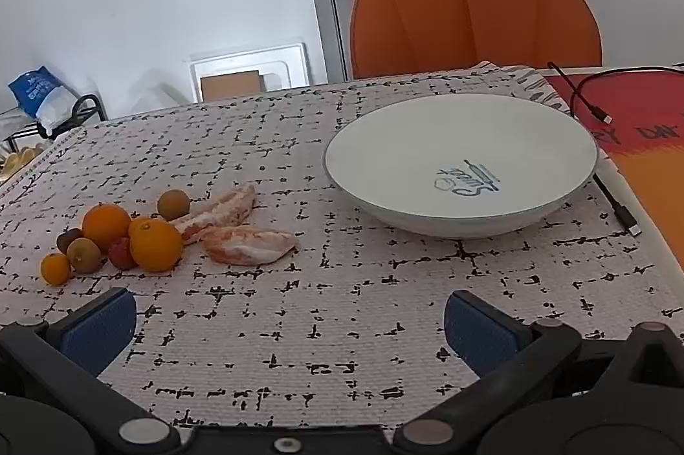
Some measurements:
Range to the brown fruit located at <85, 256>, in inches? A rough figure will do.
About 13 inches.
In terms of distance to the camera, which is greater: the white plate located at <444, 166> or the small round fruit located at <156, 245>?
The white plate.
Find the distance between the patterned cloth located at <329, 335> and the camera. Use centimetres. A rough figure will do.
About 25 centimetres.
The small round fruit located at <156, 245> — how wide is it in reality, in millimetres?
About 37 millimetres.
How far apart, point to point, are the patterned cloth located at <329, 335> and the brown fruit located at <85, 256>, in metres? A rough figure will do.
About 0.20 metres.
